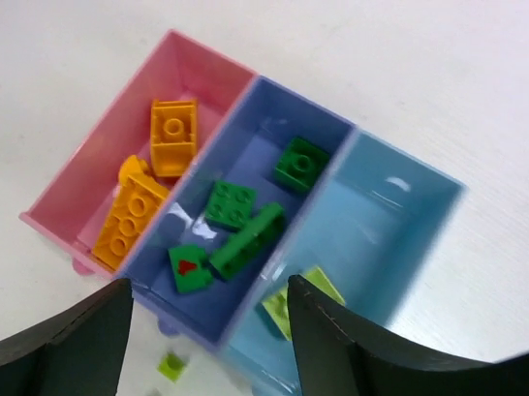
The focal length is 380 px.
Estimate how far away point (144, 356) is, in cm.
28.6
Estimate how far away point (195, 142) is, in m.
0.275
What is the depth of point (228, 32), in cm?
34.9
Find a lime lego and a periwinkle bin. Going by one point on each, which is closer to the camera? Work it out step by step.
Lime lego: at (171, 364), depth: about 27.1 cm
Periwinkle bin: at (260, 145), depth: about 31.5 cm
Compare the depths: 27.1 < 31.5
Closer to the camera: lime lego
